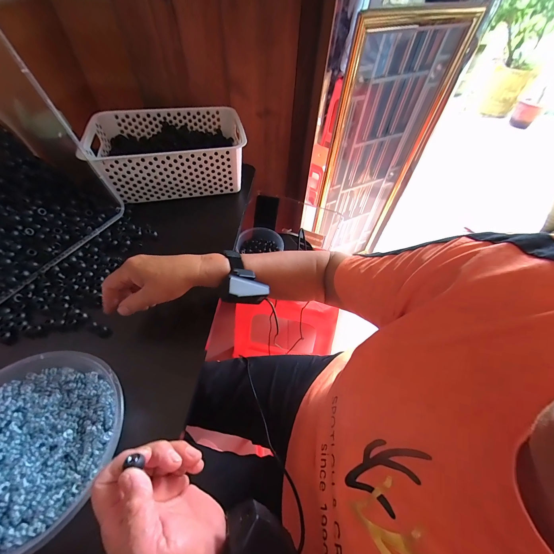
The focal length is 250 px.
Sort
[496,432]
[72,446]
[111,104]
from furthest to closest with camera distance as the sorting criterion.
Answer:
[111,104] → [72,446] → [496,432]

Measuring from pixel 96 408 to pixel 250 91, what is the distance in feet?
2.333

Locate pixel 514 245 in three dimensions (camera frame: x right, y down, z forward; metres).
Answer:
(0.178, -0.023, 0.191)

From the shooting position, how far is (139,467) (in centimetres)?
20.3

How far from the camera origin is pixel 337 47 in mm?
502

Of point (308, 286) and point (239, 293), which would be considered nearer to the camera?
point (239, 293)

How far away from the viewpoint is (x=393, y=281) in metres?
0.265

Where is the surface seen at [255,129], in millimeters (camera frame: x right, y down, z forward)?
(-60, -411, 709)

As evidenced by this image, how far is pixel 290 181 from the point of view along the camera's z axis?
80.6cm

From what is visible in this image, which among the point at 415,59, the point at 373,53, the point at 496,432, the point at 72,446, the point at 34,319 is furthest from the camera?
the point at 415,59

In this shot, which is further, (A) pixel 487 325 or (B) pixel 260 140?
(B) pixel 260 140

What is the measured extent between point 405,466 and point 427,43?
0.871 metres

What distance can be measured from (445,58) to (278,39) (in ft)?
1.487

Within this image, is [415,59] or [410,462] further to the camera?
[415,59]

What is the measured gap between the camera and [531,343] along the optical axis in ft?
0.532

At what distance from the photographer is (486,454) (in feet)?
0.535

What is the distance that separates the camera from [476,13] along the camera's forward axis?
1.948 feet

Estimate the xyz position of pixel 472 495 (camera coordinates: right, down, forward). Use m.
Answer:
(0.125, 0.139, 0.162)

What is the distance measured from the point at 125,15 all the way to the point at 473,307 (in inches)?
29.08

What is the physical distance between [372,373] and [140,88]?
2.465ft

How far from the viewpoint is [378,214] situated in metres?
1.098

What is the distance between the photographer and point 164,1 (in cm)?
47.8

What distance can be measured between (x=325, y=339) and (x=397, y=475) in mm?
693
